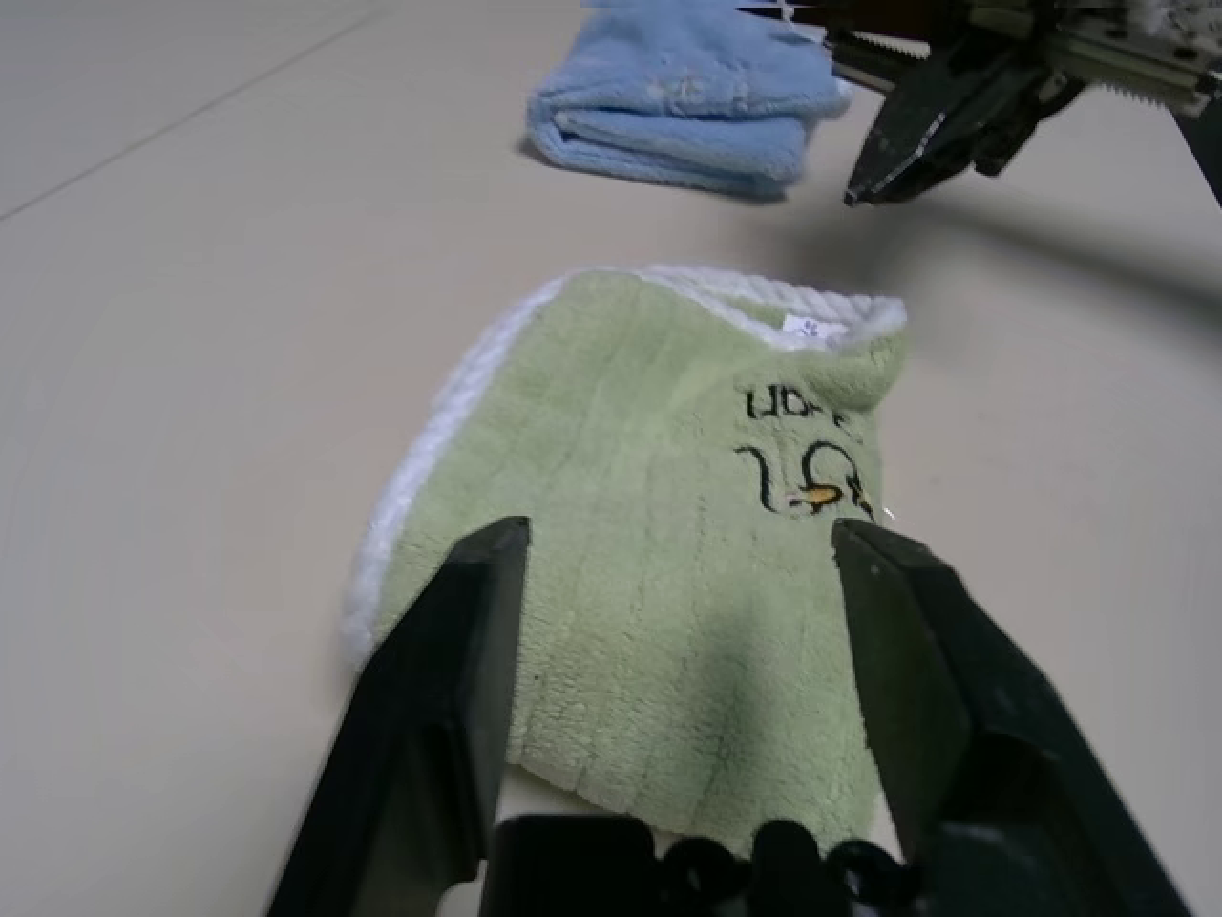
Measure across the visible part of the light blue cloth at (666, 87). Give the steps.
Actual size: about 15.1 cm
Edge pixels: (554, 71), (839, 113)
Apparent size = sqrt((839 - 554)^2 + (113 - 71)^2) = 288 px
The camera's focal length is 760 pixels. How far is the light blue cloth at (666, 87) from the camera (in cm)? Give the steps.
Depth = focal length * actual size / apparent size = 760 * 15.1 / 288 = 39.8 cm
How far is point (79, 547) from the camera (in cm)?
23.1
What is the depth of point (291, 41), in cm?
51.1
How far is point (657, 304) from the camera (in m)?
0.24
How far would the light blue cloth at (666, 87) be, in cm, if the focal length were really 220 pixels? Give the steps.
Depth = focal length * actual size / apparent size = 220 * 15.1 / 288 = 11.5 cm
